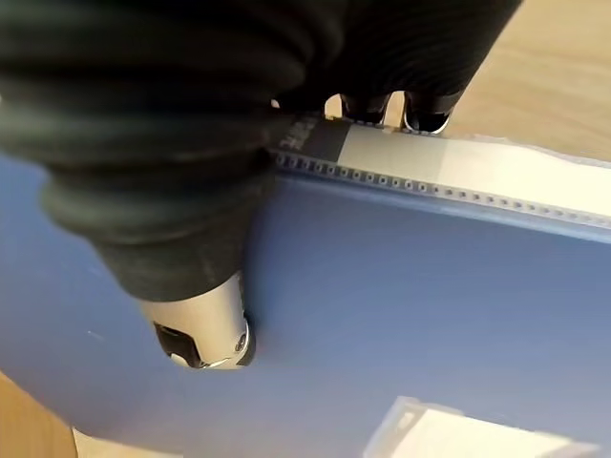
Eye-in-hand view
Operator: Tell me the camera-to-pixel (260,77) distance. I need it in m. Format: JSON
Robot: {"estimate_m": 0.057}
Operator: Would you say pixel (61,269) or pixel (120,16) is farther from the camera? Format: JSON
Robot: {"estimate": "pixel (61,269)"}
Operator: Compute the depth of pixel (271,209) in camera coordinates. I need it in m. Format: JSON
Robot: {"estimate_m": 0.086}
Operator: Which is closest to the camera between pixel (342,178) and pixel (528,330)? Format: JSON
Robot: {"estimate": "pixel (342,178)"}
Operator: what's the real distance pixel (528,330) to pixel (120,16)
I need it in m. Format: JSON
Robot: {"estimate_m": 0.142}
